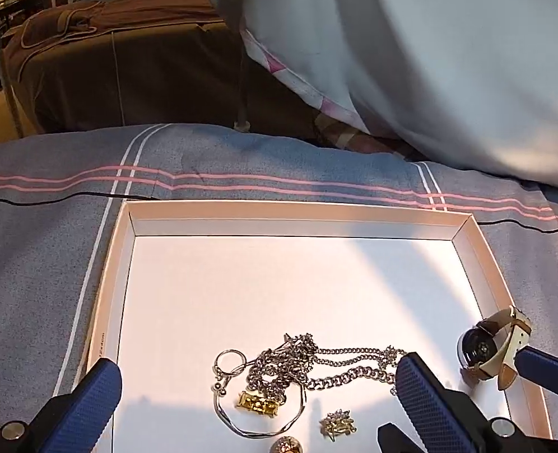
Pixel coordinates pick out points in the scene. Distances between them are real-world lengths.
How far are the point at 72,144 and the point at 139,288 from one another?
23.2 cm

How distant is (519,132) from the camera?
0.339m

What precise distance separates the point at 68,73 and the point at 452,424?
108.5 cm

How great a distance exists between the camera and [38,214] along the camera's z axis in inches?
10.40

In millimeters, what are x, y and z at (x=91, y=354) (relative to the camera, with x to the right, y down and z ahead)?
(-101, 68, 156)

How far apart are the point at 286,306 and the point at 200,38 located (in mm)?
875

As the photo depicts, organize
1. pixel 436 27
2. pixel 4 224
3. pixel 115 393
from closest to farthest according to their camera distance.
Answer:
1. pixel 115 393
2. pixel 4 224
3. pixel 436 27

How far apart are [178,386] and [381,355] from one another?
0.138m

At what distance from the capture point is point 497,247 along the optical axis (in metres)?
0.301

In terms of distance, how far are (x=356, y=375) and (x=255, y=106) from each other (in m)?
0.522

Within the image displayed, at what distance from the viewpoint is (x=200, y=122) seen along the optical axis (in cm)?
99.3

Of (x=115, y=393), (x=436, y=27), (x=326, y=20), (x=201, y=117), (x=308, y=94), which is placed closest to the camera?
(x=115, y=393)

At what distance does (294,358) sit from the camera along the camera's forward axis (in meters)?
0.210

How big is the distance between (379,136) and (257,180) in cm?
26.3

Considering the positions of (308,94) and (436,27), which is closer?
(436,27)

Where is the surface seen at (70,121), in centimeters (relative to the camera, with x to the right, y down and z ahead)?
(-64.2, -34.8, 90.1)

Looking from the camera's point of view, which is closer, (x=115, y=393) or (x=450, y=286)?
(x=115, y=393)

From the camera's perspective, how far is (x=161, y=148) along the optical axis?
322 mm

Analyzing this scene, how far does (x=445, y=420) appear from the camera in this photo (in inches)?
2.89

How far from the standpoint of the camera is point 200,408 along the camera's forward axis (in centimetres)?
18.1

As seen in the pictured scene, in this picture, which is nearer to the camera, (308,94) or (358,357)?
(358,357)

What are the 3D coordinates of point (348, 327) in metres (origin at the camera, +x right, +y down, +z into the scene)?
(0.049, 0.070, 0.231)

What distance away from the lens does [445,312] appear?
9.91 inches
